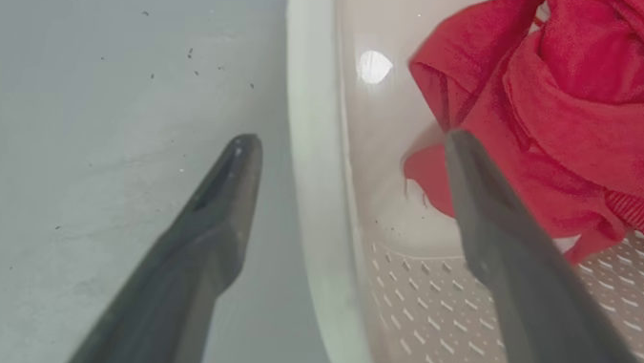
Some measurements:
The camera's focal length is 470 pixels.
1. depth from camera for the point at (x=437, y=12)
28.6 cm.
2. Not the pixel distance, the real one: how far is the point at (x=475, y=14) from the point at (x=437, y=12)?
2.7 cm.
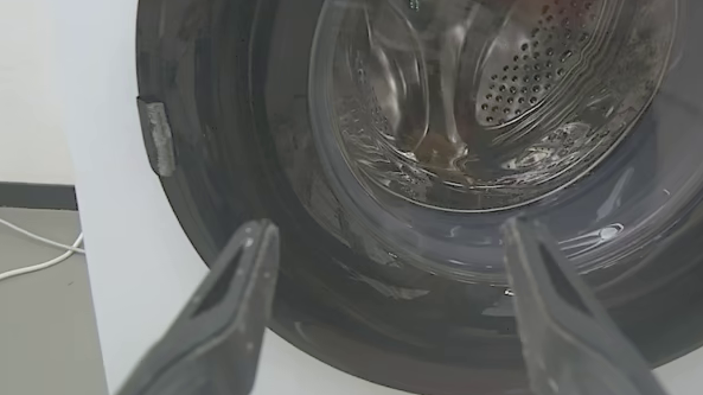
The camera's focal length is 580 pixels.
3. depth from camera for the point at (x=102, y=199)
43.6 cm.
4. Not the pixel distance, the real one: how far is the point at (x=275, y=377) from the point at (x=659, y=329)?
33.2 cm.
